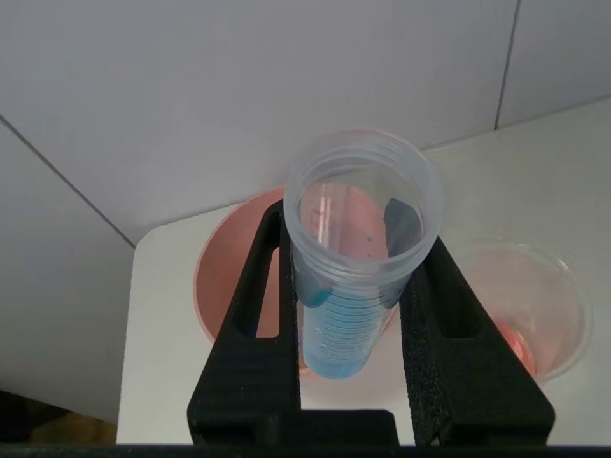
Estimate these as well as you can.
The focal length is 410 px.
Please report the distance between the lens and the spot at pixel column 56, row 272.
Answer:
46.4 cm.
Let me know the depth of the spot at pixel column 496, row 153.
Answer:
40.1 cm.
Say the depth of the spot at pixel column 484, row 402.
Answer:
6.5 cm.
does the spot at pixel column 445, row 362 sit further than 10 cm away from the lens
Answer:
Nope.
